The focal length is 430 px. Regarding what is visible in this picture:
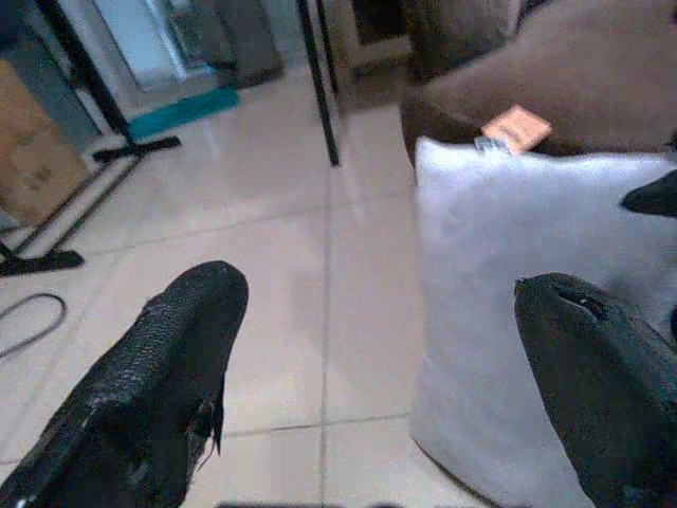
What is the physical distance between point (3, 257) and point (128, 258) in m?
0.372

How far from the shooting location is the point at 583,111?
1.341 ft

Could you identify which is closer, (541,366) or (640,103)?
(541,366)

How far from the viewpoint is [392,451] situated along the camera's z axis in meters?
0.595

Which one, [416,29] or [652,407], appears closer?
[652,407]

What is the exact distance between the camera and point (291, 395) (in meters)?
0.697

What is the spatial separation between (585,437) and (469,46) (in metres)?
0.547

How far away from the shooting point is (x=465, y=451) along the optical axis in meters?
0.491

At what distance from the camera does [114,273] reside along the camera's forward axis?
1.044 m

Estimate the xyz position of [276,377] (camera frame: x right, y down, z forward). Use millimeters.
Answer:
(-113, 207, 726)

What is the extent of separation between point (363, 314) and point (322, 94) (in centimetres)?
57.6

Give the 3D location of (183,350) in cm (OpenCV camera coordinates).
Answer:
(-2.5, 1.5, 6.8)

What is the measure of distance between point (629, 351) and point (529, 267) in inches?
12.84

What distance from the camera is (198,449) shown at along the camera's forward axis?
2.89 inches

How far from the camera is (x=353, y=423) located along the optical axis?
0.637m

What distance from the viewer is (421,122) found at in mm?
579

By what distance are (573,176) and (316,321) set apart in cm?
54.1

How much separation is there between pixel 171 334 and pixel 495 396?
42.2cm

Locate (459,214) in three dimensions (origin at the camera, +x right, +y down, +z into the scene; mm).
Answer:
(108, -37, 404)

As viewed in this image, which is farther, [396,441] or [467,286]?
[396,441]

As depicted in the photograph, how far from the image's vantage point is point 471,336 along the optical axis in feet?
1.390

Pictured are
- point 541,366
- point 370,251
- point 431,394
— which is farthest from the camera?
point 370,251

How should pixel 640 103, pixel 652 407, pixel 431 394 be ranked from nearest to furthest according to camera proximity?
pixel 652 407, pixel 640 103, pixel 431 394
